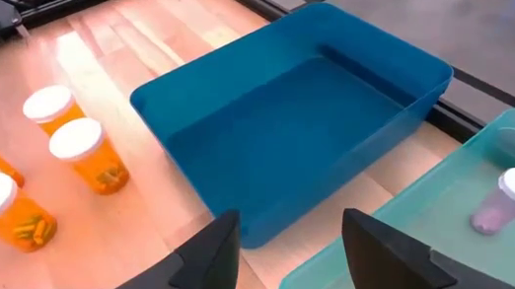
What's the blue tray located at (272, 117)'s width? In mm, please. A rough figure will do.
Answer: about 251 mm
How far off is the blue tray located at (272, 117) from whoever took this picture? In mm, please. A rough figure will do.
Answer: about 363 mm
